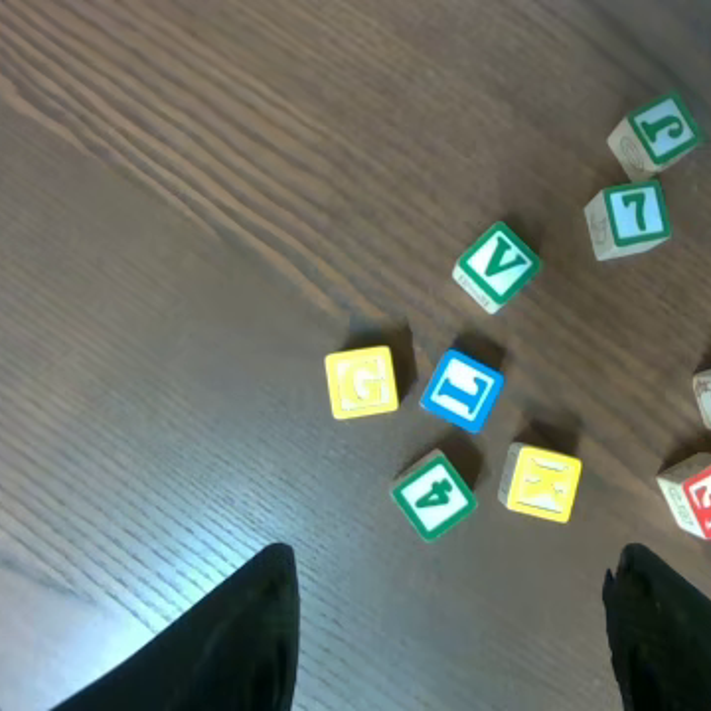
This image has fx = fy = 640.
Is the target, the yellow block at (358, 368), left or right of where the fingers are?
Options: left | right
left
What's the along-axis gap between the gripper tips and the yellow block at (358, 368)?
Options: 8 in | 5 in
8 in
